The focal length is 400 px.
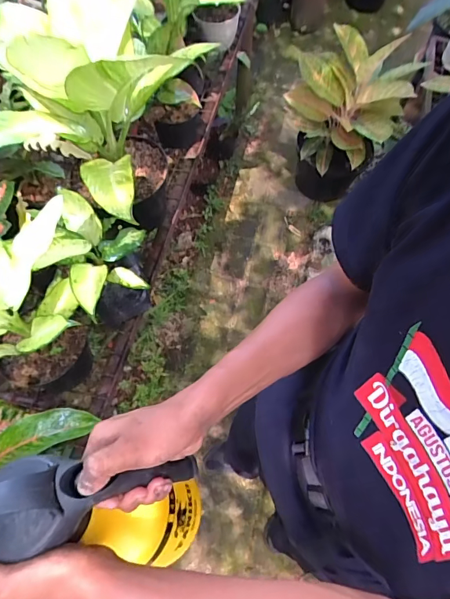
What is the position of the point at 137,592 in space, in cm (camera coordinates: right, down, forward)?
(-6.3, 21.1, 28.8)

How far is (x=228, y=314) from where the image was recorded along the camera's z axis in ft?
5.281

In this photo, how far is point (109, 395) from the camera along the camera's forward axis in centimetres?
83.7

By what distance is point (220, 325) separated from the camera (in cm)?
158.8

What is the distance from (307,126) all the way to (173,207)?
865 millimetres

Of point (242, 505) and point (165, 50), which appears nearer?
point (165, 50)

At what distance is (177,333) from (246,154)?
41.71 inches

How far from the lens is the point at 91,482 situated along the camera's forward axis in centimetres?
29.1

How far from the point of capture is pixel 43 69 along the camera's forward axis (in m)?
0.631

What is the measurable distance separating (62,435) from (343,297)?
443mm

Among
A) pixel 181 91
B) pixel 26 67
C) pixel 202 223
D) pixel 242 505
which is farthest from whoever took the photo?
pixel 202 223

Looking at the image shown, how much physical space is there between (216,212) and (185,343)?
0.645m

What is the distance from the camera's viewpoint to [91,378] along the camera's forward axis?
0.847 metres

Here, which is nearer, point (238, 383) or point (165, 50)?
point (238, 383)

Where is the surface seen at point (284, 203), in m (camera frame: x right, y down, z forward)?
(0.284, -0.459, 1.918)

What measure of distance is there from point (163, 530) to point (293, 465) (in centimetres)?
15.2

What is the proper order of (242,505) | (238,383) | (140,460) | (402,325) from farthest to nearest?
(242,505), (238,383), (140,460), (402,325)

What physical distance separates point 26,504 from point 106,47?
0.954 m

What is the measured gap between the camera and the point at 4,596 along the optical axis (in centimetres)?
27.3

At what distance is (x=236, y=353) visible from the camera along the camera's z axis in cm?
38.5

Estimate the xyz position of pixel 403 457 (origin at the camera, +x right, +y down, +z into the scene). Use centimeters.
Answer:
(13.2, 11.7, 29.6)

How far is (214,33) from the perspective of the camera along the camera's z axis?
1.413 meters

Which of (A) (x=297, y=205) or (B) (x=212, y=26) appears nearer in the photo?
(B) (x=212, y=26)
